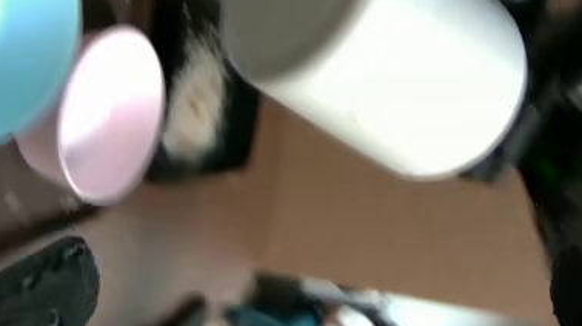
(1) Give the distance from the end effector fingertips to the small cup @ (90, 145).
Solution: about 33.9 cm
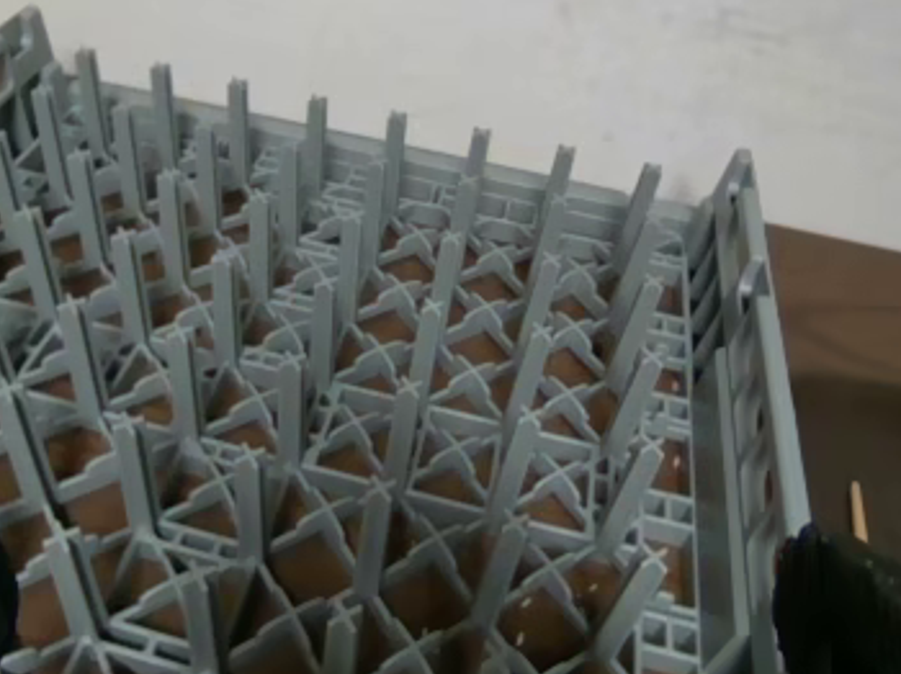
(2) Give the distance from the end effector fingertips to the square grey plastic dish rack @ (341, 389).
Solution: about 35.9 cm
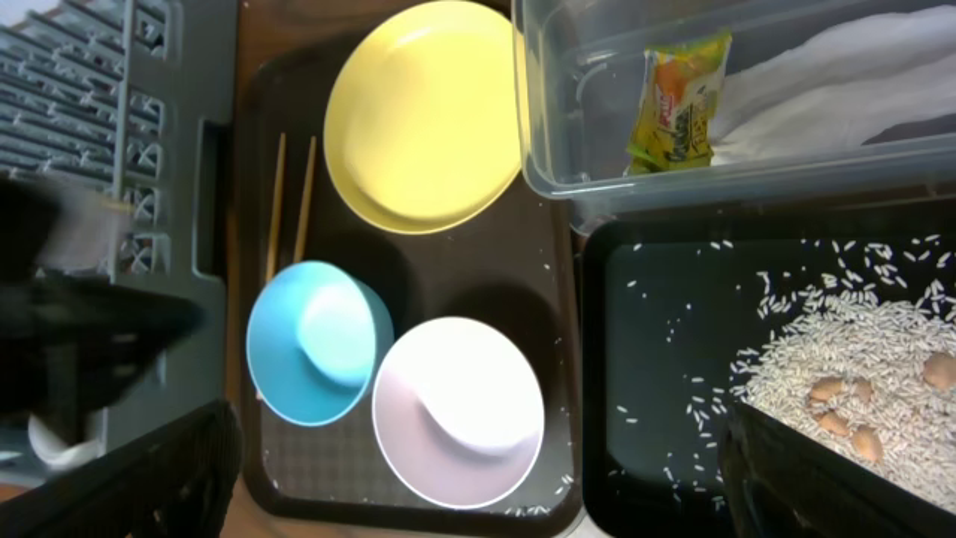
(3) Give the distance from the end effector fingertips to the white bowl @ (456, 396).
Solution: about 26.7 cm
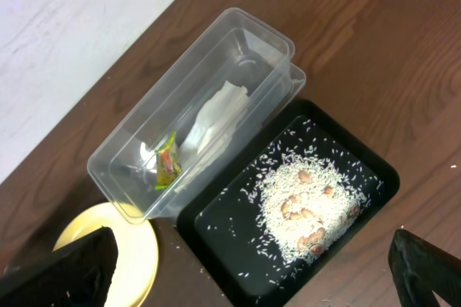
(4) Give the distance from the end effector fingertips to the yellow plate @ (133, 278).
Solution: about 41.9 cm
